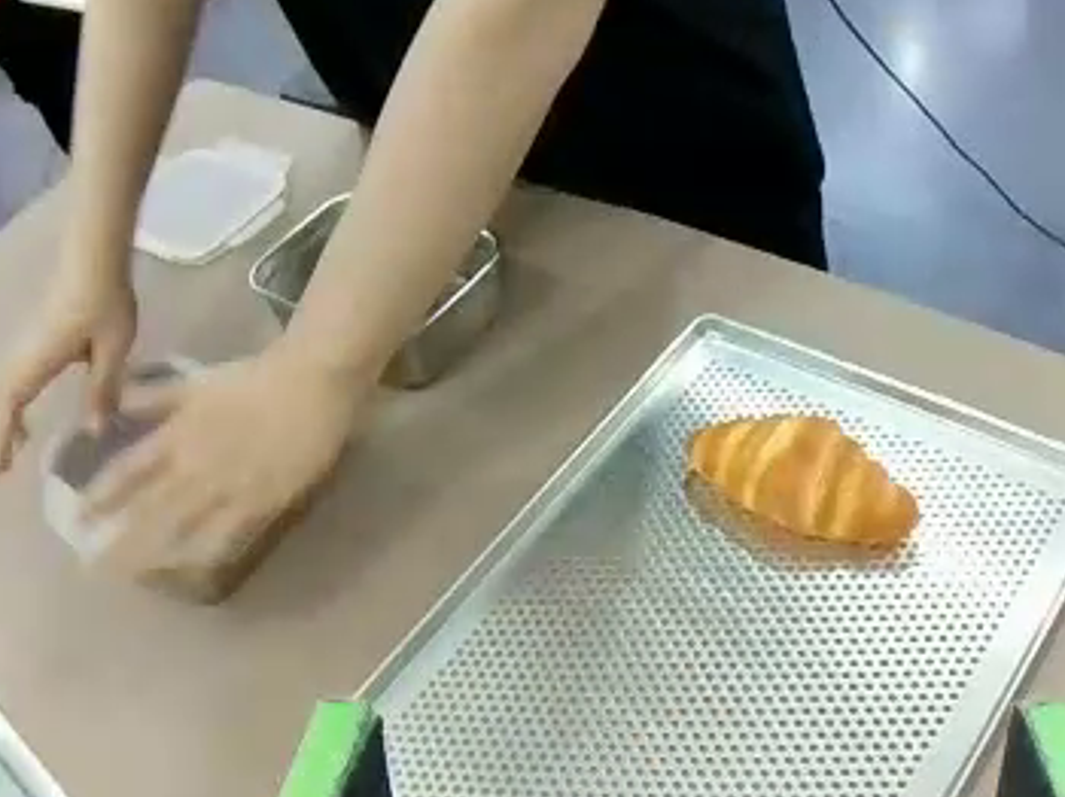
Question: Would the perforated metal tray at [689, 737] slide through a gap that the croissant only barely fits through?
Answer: no

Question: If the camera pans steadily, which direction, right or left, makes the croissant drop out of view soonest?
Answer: left

